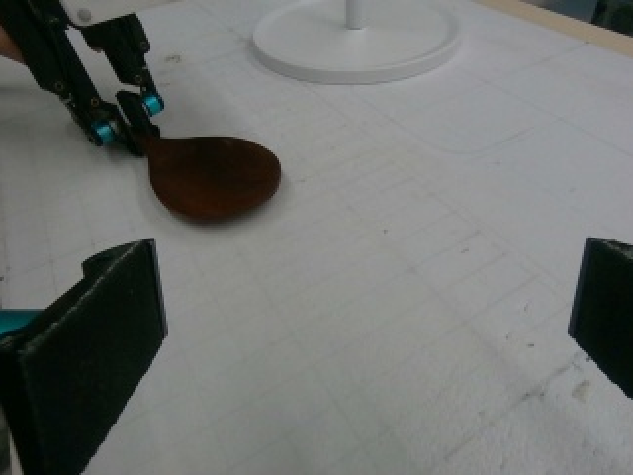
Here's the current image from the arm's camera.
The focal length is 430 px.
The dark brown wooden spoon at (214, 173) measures 85 mm across.
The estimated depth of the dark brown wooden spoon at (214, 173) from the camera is 276 mm.
